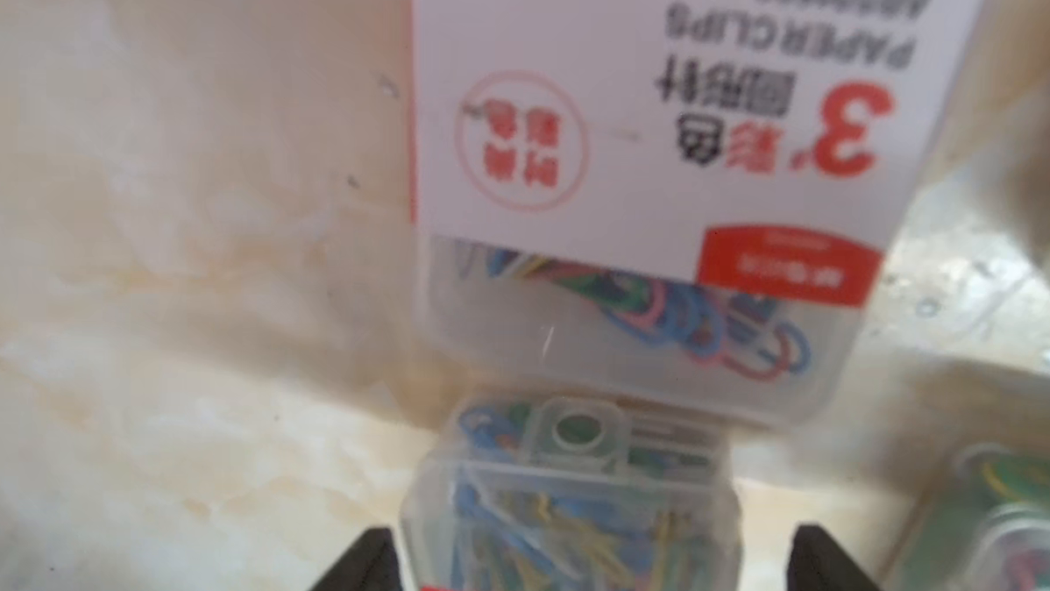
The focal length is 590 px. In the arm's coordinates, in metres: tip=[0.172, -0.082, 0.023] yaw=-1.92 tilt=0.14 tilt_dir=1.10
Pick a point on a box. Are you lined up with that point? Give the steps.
Box: at (571, 502)
Where the gripper would land: (588, 559)
Error right in the image ≈ -0.002 m
Error up in the image ≈ 0.010 m
Image right, in the arm's axes = (cos(yaw), sin(yaw)) = (cos(-1.92), sin(-1.92)) = (-0.342, -0.940)
Image up, in the arm's axes = (-sin(yaw), cos(yaw)) = (0.940, -0.342)
Move = error right * image right + error up * image up = -0.002 * (-0.342, -0.940) + 0.010 * (0.940, -0.342) = (0.010, -0.002) m
Goal = tip + move = (0.172, -0.082) + (0.010, -0.002) = (0.182, -0.084) m
Distance to move = sqrt(0.010^2 + (-0.002)^2) = 0.010 m
Lined up (within 0.02 m)? 0.010 < 0.02, so yes
